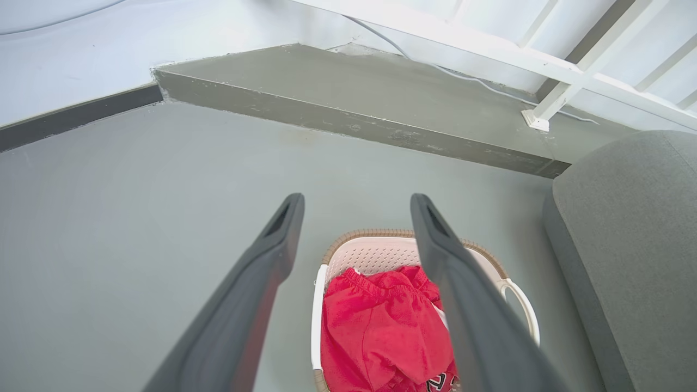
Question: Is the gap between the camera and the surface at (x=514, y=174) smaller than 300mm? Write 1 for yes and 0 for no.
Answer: 0

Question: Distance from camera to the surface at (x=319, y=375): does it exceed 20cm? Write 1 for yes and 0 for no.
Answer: 1

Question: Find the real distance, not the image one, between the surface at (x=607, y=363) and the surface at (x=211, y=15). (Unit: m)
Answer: Straight line: 0.980m.

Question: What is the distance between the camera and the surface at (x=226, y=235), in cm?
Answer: Roughly 46.3cm from the viewpoint.

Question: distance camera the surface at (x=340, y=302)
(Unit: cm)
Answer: 39.0cm or so.

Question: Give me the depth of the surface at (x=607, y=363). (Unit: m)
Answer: Depth: 0.413m.

